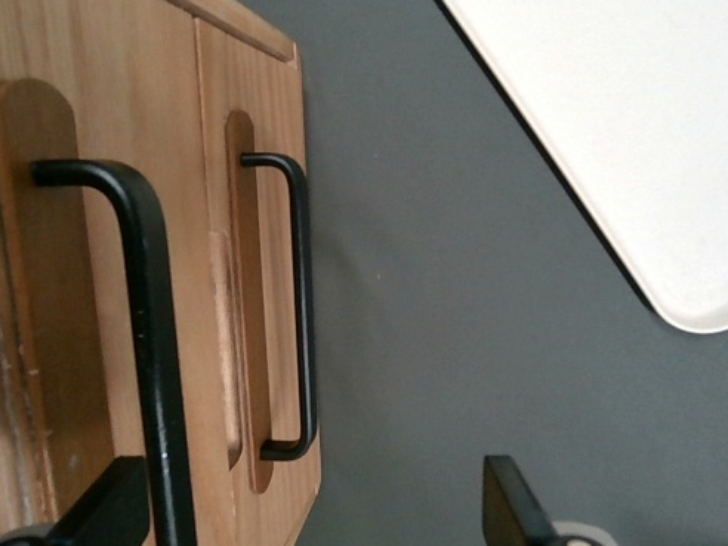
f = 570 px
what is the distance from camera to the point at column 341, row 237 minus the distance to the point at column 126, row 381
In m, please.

by 0.237 meters

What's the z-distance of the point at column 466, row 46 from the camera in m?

It's 0.383 meters away.

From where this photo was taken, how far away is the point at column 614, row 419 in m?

0.415 meters, roughly.

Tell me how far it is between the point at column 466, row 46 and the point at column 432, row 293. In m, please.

About 0.172 meters apart.

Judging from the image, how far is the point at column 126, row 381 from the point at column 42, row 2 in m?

Best guess: 0.118 meters.

